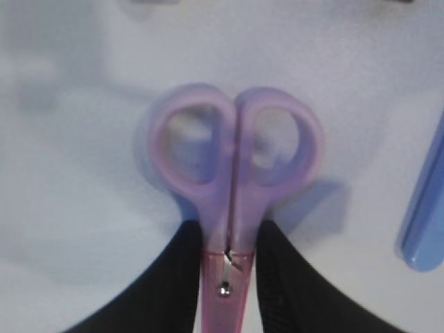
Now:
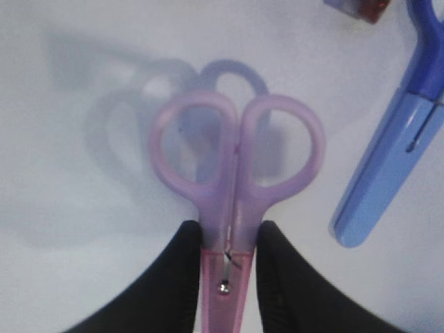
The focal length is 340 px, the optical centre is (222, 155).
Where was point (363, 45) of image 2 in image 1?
[402, 29]
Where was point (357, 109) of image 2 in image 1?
[408, 107]
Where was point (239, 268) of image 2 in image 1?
moved
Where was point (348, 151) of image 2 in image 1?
[405, 158]
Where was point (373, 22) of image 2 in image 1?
[410, 1]
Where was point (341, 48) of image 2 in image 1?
[374, 39]
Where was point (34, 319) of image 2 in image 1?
out of view
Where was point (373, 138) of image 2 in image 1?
[436, 138]
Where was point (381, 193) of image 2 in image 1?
out of view
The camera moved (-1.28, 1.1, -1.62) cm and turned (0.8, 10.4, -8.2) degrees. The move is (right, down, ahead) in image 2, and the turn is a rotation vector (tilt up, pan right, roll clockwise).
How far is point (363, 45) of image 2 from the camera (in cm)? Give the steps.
In image 1: (402, 29)
Lens distortion: small
Without the rotation = (402, 29) rotated by (-0.8, -10.4, 8.2) degrees = (343, 64)
Disparity in x = 343 - 363 = -20 px
Pixels from centre = 343 - 222 = 121 px
Depth = (focal length * move right - pixels from centre * move ahead) / disparity = (340 * (-1.28) - 121 * (-1.62)) / (-20) = (-435.2 - (-196.02)) / (-20) = -239.18 / (-20) = 12.0 cm
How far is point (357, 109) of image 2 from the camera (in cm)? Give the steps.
In image 1: (408, 107)
Lens distortion: small
Without the rotation = (408, 107) rotated by (-0.8, -10.4, 8.2) degrees = (338, 136)
Disparity in y = 136 - 109 = 27 px
Pixels from centre = 136 - 155 = -19 px
Depth = (focal length * move down - pixels from centre * move ahead) / disparity = (340 * 1.1 - (-19) * (-1.62)) / 27 = (374 - 30.78) / 27 = 343.22 / 27 = 12.7 cm
